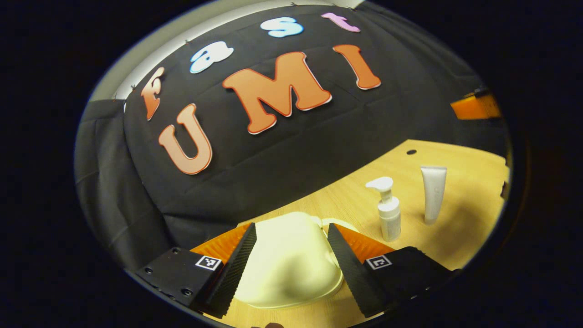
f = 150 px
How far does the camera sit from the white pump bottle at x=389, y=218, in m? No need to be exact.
0.24m
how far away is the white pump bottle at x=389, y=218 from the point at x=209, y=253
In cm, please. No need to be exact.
32cm
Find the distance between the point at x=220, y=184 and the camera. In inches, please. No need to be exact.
26in
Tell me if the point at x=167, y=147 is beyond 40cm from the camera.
yes
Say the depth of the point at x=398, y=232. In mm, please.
253mm
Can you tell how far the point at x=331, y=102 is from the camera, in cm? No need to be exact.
59cm
